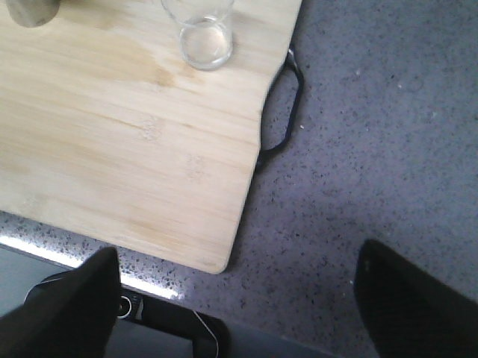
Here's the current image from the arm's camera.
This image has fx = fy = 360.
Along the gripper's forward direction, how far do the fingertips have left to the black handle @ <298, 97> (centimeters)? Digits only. 20.6
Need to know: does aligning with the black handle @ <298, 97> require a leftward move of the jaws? No.
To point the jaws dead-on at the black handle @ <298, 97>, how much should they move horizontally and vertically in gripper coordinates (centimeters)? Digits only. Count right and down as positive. 4.9, -2.2
